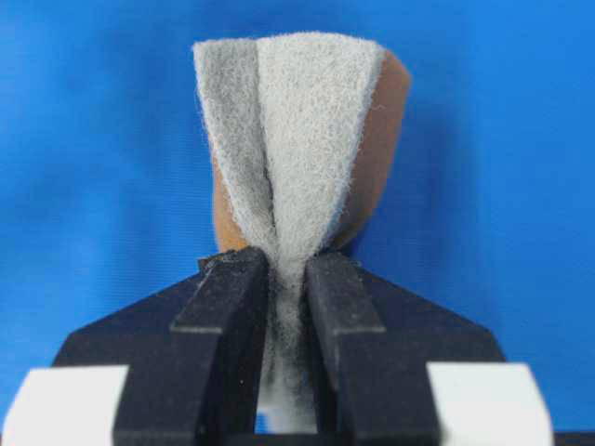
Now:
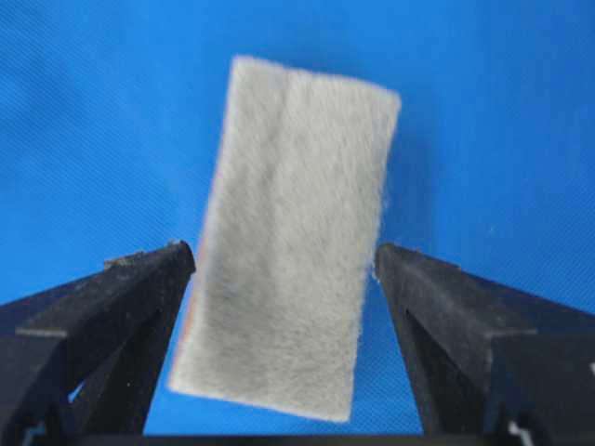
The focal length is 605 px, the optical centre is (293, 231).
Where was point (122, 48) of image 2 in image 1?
out of view
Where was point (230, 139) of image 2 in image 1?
moved
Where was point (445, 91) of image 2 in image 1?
out of view
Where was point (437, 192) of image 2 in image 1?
out of view
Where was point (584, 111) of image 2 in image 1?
out of view
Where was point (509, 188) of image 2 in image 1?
out of view
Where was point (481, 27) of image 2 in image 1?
out of view
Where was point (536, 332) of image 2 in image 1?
on the gripper
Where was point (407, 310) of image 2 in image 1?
on the gripper
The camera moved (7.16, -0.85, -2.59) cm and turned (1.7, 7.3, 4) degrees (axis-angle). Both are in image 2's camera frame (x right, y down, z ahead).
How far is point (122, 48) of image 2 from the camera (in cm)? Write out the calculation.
Match in image 1: out of view, so can't triangulate
Depth: about 22.5 cm
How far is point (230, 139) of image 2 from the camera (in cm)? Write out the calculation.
Match in image 1: it moved, so can't triangulate
Depth: about 19.4 cm
